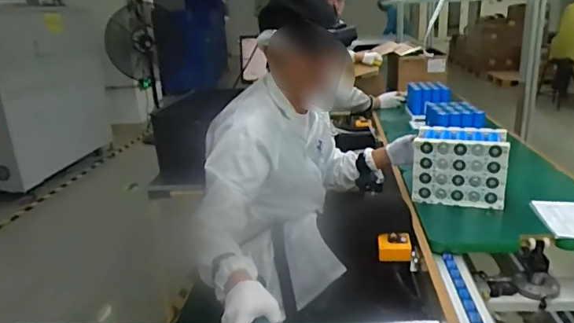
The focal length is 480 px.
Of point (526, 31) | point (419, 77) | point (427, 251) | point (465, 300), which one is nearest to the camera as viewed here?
point (465, 300)

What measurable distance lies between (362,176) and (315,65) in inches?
15.16

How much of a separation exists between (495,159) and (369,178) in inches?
14.94

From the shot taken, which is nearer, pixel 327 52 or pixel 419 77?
pixel 327 52

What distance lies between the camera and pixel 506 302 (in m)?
1.03

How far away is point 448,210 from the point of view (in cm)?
125.8

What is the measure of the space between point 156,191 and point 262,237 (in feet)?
1.92

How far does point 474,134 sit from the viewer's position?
4.165 ft

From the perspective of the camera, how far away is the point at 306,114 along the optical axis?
124.3cm

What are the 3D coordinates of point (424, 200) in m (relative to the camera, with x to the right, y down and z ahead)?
(0.370, 0.105, 1.262)

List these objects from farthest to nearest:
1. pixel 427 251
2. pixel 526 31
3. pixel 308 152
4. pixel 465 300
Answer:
pixel 526 31
pixel 308 152
pixel 427 251
pixel 465 300

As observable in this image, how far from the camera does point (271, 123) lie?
108.7 centimetres

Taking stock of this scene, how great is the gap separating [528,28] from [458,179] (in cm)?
87.5

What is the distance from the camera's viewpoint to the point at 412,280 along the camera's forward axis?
40.93 inches

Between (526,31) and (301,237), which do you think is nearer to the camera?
(301,237)

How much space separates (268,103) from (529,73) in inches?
46.32

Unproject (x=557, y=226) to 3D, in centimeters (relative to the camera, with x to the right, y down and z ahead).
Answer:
(62.0, 15.0, 106.0)

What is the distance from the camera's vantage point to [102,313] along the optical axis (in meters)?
2.26

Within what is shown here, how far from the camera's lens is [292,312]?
1.21m

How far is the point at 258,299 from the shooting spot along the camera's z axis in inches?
30.86

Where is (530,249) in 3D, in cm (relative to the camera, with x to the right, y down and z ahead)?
(54.2, 19.6, 103.1)

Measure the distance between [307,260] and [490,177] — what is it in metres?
0.51

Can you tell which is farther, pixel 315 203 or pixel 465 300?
pixel 315 203
